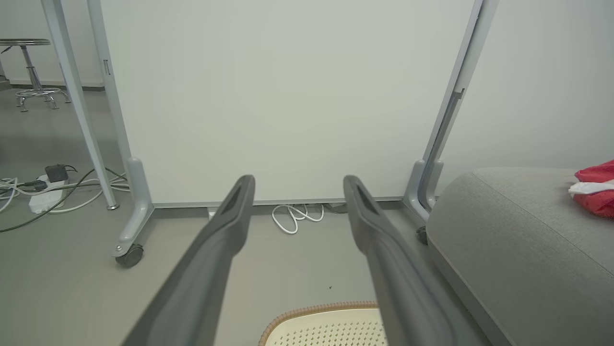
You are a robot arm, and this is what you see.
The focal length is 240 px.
| range to point [357, 84] | 683mm |
| depth to point [467, 164] | 898mm |
| foreground pick, point [88, 268] vs point [534, 260] | point [534, 260] |
| depth reading for point [101, 262] | 626mm |
